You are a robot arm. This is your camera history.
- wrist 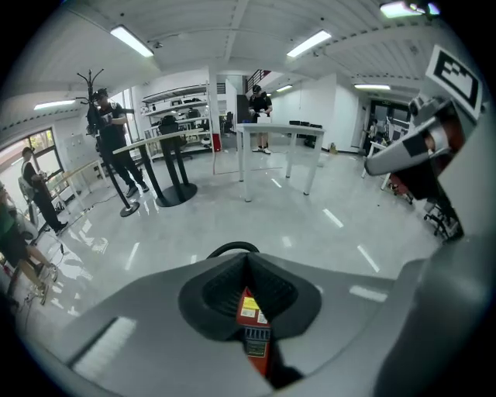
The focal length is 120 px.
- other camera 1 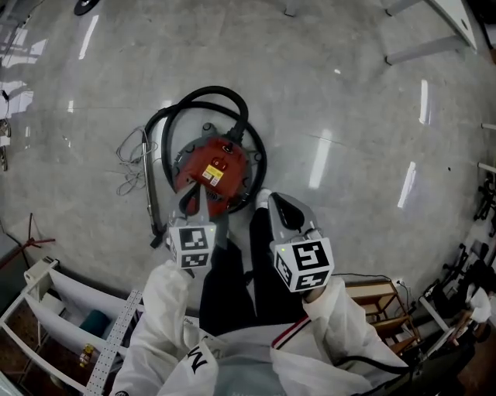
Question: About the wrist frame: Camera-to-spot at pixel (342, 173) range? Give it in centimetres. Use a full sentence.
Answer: From the look of it, the spot at pixel (342, 173) is 180.2cm from the camera.

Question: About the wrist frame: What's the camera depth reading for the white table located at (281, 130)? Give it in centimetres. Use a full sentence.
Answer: The camera is separated from the white table located at (281, 130) by 79.4cm.

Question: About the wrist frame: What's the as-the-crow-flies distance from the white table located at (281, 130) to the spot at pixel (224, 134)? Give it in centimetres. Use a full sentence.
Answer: As the crow flies, the white table located at (281, 130) to the spot at pixel (224, 134) is 440.7cm.

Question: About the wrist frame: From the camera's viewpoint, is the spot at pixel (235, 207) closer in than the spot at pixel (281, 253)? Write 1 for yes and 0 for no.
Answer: 0

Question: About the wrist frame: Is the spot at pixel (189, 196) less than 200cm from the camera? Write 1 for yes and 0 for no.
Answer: 1

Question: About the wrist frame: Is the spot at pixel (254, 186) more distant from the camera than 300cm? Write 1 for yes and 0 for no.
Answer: 0

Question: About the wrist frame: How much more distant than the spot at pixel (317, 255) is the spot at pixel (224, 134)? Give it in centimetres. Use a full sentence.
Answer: The range offset of the spot at pixel (224, 134) beyond the spot at pixel (317, 255) is 377.2cm.

